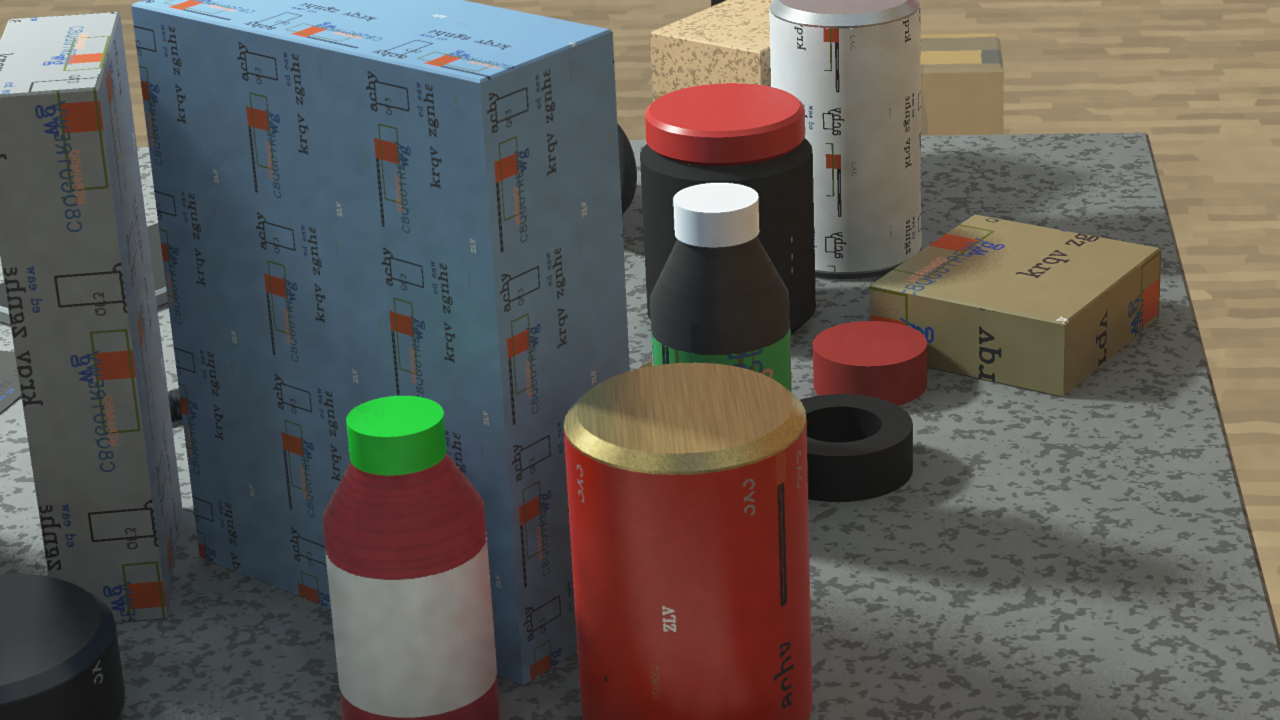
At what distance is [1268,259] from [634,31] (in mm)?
1373

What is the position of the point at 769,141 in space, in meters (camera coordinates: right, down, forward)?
(0.053, -0.089, 1.102)

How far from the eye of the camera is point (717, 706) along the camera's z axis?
2.701 ft

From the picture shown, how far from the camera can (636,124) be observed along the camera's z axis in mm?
4009

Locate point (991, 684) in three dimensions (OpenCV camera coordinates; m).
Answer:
(0.114, 0.105, 0.878)

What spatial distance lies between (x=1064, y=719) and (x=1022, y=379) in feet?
0.830

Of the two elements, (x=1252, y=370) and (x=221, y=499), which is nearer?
(x=221, y=499)

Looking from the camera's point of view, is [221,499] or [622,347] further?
[221,499]

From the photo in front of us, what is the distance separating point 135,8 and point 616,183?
6.87 inches

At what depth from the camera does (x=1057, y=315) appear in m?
1.072

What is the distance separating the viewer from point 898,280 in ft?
3.651

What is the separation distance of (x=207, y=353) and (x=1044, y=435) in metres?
0.327

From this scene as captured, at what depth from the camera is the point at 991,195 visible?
129.2 centimetres

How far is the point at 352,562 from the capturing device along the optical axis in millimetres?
830

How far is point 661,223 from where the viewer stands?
1.123 m

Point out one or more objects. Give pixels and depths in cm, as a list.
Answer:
- cap (871, 361): 107.3 cm
- box (386, 266): 86.2 cm

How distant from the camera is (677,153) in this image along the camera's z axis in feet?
3.630

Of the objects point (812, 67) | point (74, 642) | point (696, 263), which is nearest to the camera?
point (74, 642)
